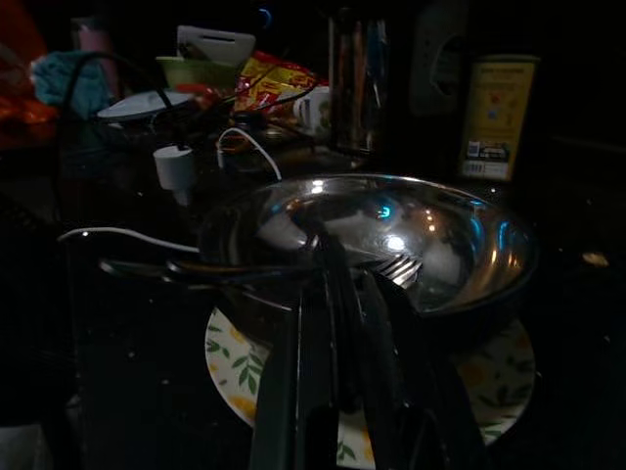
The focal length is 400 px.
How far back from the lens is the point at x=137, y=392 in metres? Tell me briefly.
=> The depth of the point at x=137, y=392 is 0.203 meters.
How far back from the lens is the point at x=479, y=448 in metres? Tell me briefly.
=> The depth of the point at x=479, y=448 is 0.061 meters.
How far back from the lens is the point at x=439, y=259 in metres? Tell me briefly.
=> The depth of the point at x=439, y=259 is 0.215 meters.
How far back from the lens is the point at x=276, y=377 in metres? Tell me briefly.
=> The depth of the point at x=276, y=377 is 0.071 meters.
